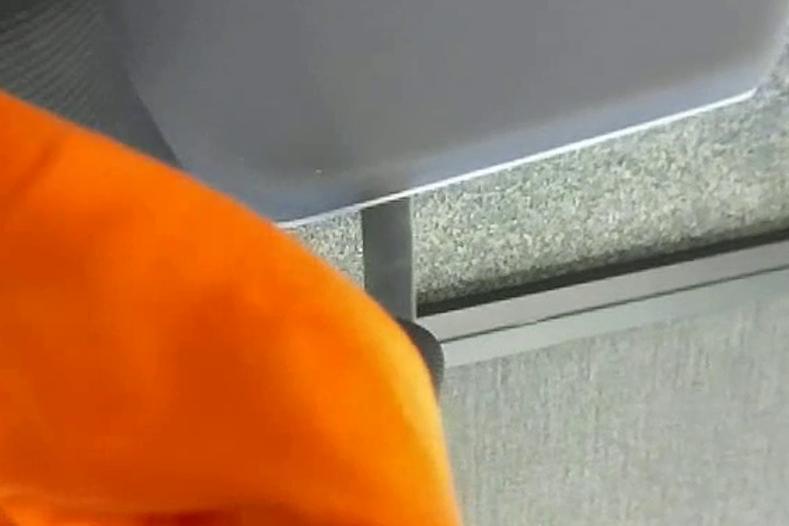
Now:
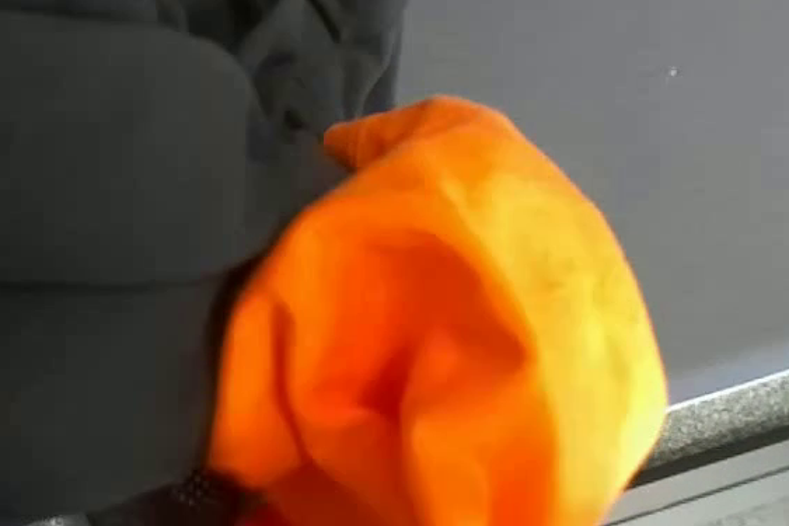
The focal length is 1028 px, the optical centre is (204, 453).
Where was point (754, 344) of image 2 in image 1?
[629, 107]
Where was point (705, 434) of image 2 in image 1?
[593, 251]
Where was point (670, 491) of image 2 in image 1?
[550, 304]
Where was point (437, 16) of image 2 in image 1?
out of view
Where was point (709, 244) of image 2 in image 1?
out of view
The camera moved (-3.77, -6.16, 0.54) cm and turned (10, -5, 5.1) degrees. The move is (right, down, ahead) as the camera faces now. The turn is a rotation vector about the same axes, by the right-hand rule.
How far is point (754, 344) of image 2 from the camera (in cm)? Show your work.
Match in image 1: (629, 107)
Lens distortion: small
With the camera's turn undone = (629, 107) rotated by (-10, 5, -5.1) degrees = (691, 249)
Disparity in y = 249 - 344 = -95 px
Pixels from centre = 249 - 453 = -204 px
Depth = (focal length * move down - pixels from centre * move ahead) / disparity = (1028 * (-6.16) - (-204) * 0.54) / (-95) = (-6332.48 - (-110.16)) / (-95) = -6222.32 / (-95) = 65.5 cm
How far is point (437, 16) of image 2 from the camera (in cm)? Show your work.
Match in image 1: out of view, so can't triangulate
Depth: about 57.6 cm
